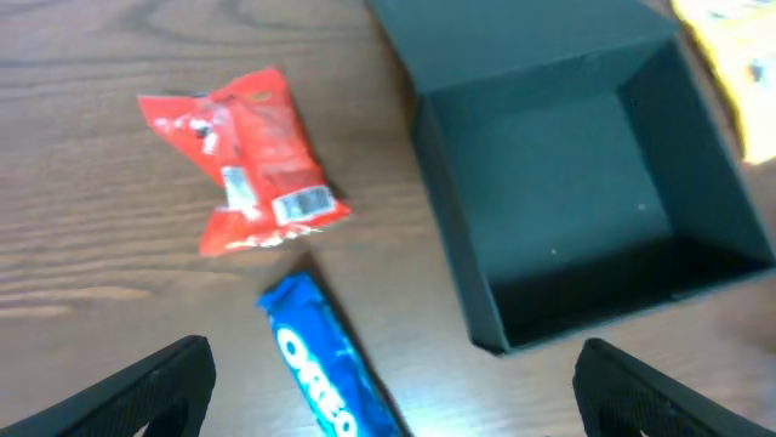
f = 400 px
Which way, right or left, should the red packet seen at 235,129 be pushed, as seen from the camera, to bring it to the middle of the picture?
right
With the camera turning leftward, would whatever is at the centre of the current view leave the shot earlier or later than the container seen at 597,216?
later
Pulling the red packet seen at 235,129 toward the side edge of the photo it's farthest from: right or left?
right
